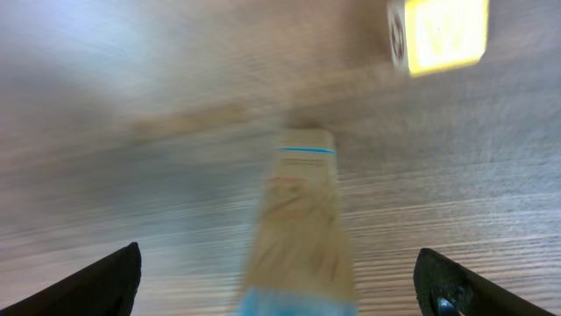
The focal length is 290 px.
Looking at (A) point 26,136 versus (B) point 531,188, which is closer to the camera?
(B) point 531,188

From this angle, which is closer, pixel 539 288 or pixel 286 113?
pixel 286 113

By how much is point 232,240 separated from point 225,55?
0.438ft

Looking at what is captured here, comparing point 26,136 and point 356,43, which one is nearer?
point 356,43

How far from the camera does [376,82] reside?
0.15 metres

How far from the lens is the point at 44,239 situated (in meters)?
0.24

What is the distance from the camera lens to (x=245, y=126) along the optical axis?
17.4cm

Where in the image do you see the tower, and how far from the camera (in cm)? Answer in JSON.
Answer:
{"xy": [298, 211], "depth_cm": 9.7}

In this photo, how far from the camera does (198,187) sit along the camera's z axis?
0.650 feet

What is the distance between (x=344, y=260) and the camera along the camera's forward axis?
3.05 inches

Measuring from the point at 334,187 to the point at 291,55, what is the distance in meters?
0.08

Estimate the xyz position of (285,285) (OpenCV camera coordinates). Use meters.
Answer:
(0.002, 0.031, 0.069)

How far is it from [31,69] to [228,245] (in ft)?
0.57

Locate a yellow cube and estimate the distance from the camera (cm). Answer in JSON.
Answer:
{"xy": [438, 32], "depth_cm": 11.4}

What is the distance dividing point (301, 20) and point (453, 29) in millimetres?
70

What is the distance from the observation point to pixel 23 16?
0.16 m

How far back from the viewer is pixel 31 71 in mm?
176

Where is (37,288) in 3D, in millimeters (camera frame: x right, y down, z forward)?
(-234, 127, 274)

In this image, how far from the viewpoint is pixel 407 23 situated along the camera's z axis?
0.11 m
